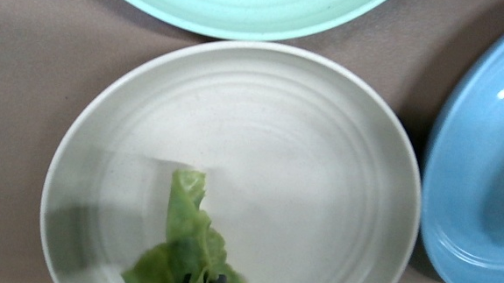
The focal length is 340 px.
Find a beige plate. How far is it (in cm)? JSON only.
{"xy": [311, 164], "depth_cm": 18.5}
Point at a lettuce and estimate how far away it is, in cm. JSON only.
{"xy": [189, 238], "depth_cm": 16.1}
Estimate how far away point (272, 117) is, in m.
0.17
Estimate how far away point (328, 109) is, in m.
0.17
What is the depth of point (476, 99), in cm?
18.6
